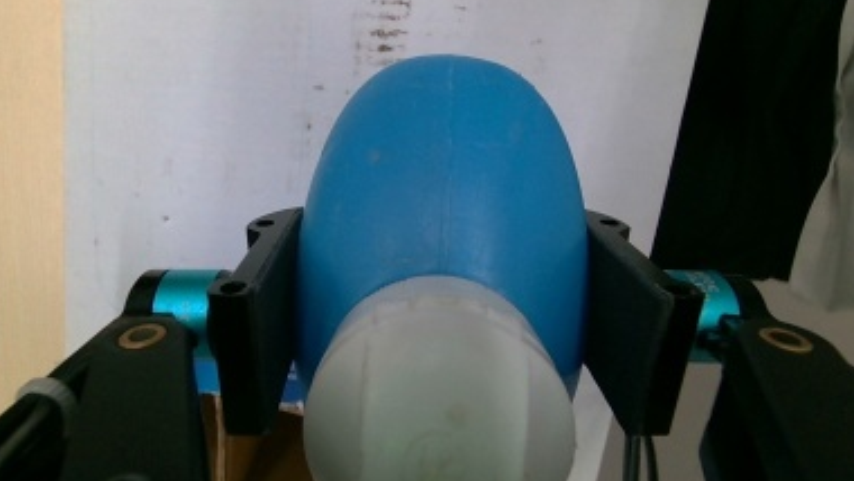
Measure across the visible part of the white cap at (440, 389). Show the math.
Real span ≈ 3.4 cm
Edge pixels: (311, 389), (565, 389)
Span in the image = 565 - 311 = 254 px
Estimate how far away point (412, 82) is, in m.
0.098
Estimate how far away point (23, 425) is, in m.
0.063
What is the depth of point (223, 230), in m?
0.420
